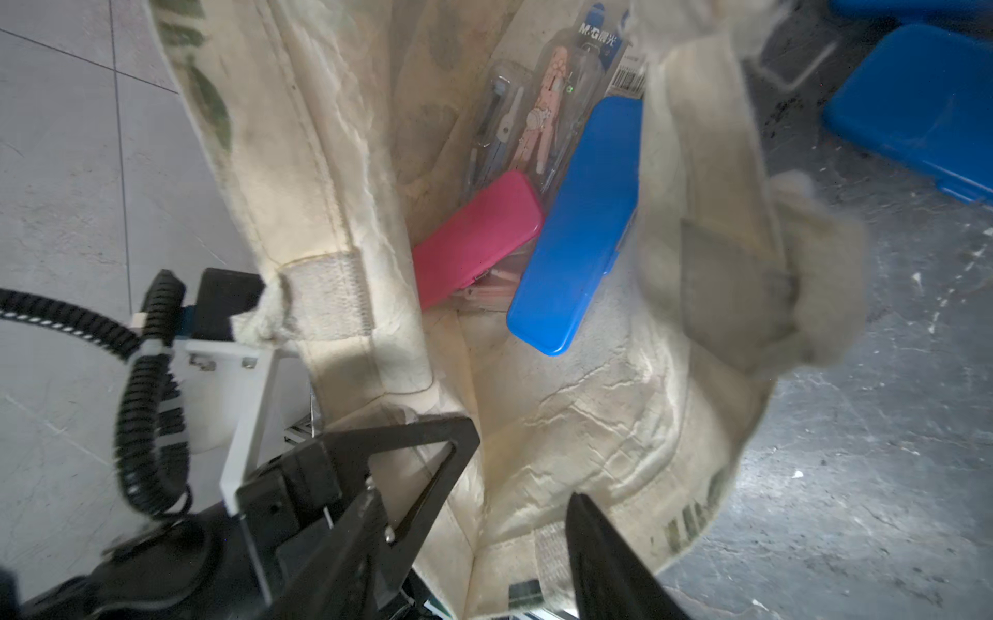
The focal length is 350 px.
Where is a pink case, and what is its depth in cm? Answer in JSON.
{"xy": [494, 225], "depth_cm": 26.8}
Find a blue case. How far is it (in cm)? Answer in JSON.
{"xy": [595, 205], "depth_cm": 21.9}
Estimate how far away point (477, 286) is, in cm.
31.3
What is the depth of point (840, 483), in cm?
21.1
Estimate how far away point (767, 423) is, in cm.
22.9
